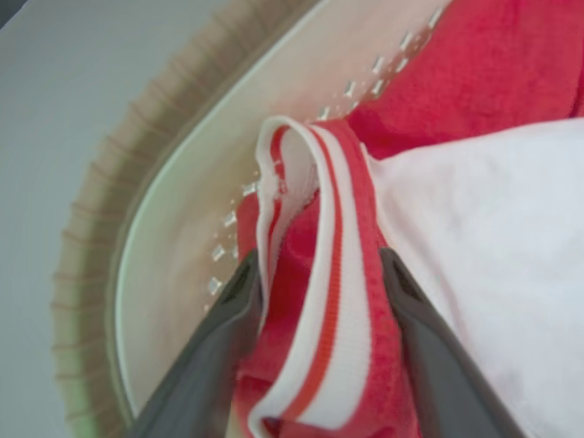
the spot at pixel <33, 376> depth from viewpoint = 25.9 centimetres.
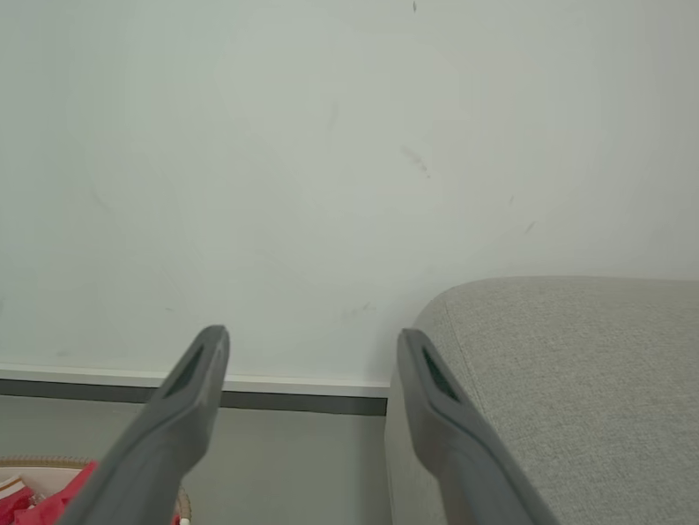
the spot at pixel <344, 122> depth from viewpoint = 54.3 centimetres.
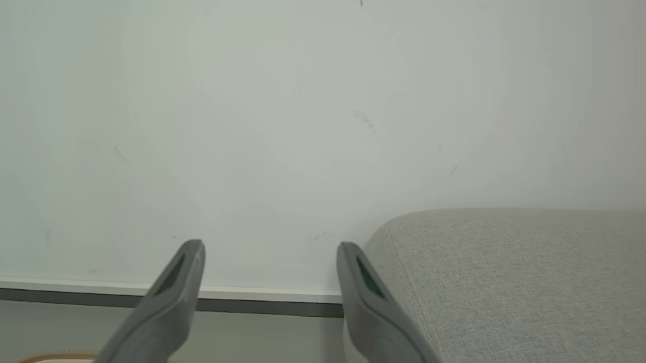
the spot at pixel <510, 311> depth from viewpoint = 29.7 centimetres.
